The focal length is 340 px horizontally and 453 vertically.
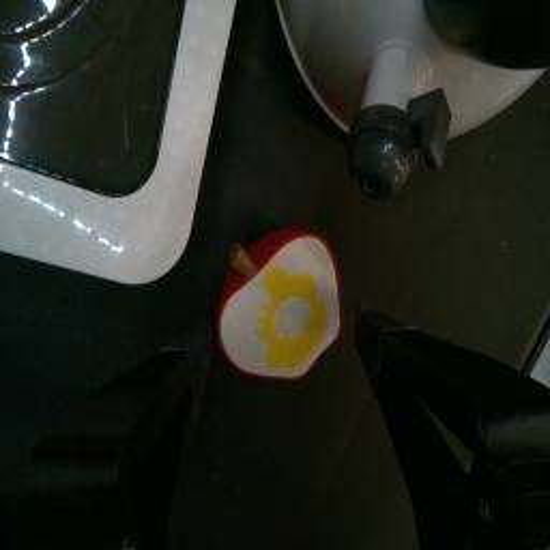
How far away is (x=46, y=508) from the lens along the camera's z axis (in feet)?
0.23

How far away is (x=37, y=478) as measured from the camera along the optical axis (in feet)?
0.23

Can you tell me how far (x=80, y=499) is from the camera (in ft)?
0.23

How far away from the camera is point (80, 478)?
69 millimetres

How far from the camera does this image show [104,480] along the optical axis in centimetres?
6.9

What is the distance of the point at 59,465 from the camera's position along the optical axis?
6.9 cm

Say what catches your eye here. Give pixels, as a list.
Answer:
- black bench (462, 250)

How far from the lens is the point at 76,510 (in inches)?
2.71

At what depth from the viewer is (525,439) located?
0.231 ft
